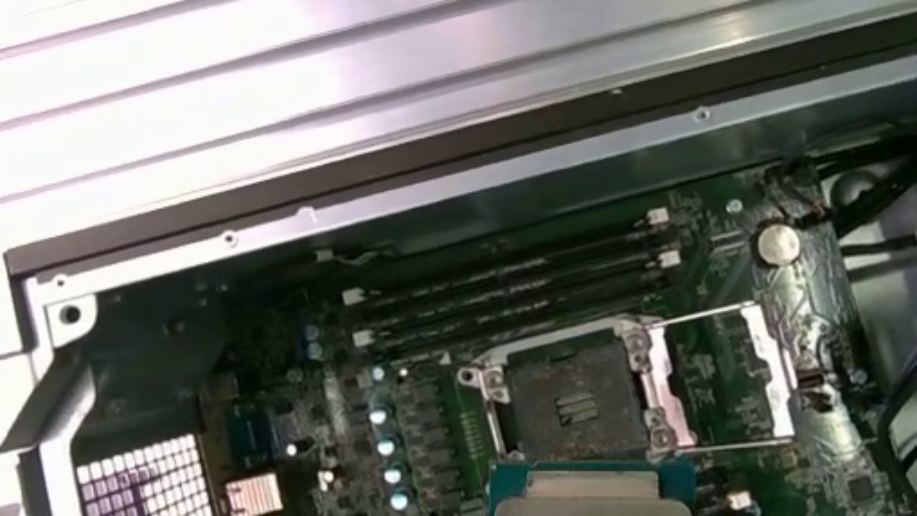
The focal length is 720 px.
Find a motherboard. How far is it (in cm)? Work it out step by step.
Position in the image: (680, 324)
Edges: (228, 508), (876, 390)
Size in pixels = sqrt((876 - 228)**2 + (508 - 390)**2) = 659 px
Actual size ~ 30.2 cm
Distance = focal length * actual size / size in pixels = 720 * 30.2 / 659 = 33.0 cm
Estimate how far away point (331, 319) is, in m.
0.347
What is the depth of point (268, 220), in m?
0.200
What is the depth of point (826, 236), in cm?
34.7
